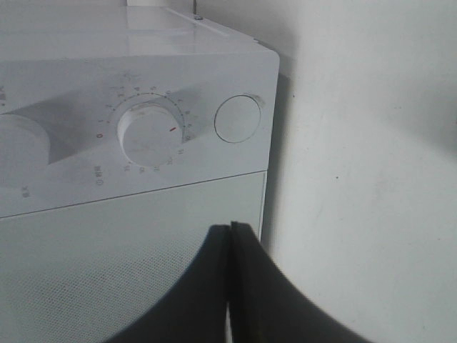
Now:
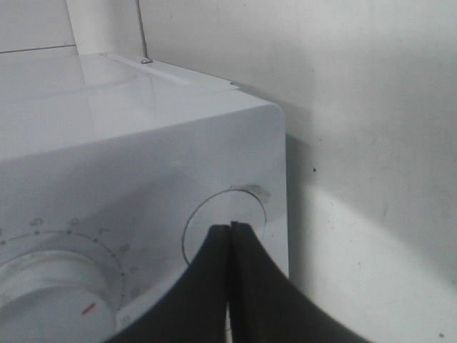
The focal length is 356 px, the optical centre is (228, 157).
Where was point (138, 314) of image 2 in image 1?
[188, 149]
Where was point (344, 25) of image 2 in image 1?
[315, 13]
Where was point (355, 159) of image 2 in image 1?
[311, 87]
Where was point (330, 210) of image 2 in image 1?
[297, 118]
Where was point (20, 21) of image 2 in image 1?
out of view
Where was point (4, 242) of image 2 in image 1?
[139, 94]
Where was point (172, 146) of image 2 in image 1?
[218, 64]
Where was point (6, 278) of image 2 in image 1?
[141, 108]
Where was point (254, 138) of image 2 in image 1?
[261, 69]
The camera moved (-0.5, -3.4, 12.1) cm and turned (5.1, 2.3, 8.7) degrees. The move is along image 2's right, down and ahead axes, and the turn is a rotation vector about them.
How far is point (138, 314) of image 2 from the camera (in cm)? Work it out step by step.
In image 1: (188, 149)
Lens distortion: small
With the camera's turn undone = (188, 149) rotated by (-5.1, -2.3, -8.7) degrees = (175, 188)
Shift in y = 188 - 314 = -126 px
Pixels from centre = 188 - 157 = 31 px
Depth = (focal length * move down - pixels from centre * move ahead) / shift = (356 * (-3.4) - 31 * 12.1) / (-126) = (-1210.4 - 375.1) / (-126) = -1585.5 / (-126) = 12.6 cm
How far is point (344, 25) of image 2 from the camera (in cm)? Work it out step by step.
In image 1: (315, 13)
Lens distortion: small
With the camera's turn undone = (315, 13) rotated by (-5.1, -2.3, -8.7) degrees = (278, 40)
Shift in x = 278 - 344 = -66 px
Pixels from centre = 278 - 228 = 50 px
Depth = (focal length * move right - pixels from centre * move ahead) / shift = (356 * (-0.5) - 50 * 12.1) / (-66) = (-178 - 605) / (-66) = -783 / (-66) = 11.9 cm
